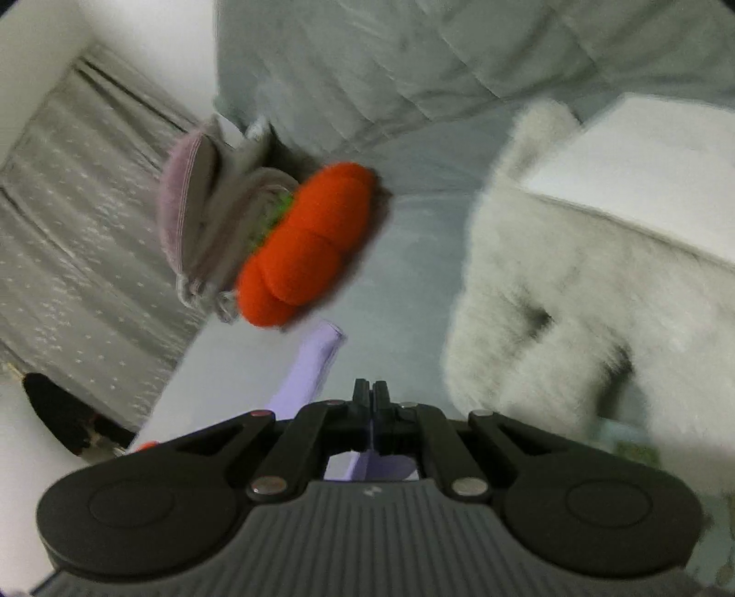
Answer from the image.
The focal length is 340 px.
Relative to the camera, the spot at pixel column 625, row 105 sits at a depth of 19.3 cm.
In this image, the depth of the spot at pixel column 179, row 153 is roughly 75.7 cm.
The spot at pixel column 160, row 326 lies at a distance from the spot at pixel column 353, row 126 of about 227.6 cm.
The depth of the spot at pixel column 224, row 412 is 66.4 cm.
The photo places the spot at pixel column 291, row 23 at a depth of 45.7 cm.
Measured from the camera, the spot at pixel column 166, row 83 sits behind the spot at pixel column 353, row 126 by 108.2 cm.
